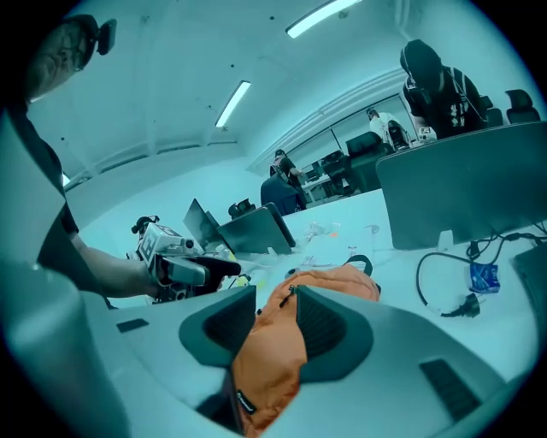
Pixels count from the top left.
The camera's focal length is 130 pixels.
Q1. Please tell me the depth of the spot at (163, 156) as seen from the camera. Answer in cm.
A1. 231.2 cm

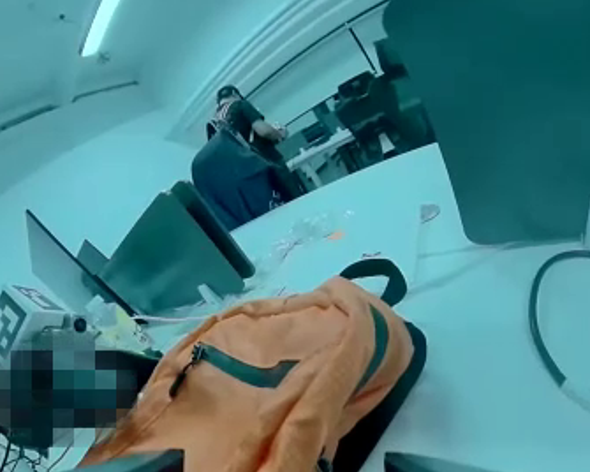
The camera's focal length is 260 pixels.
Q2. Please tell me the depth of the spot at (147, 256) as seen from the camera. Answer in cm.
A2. 60.7 cm

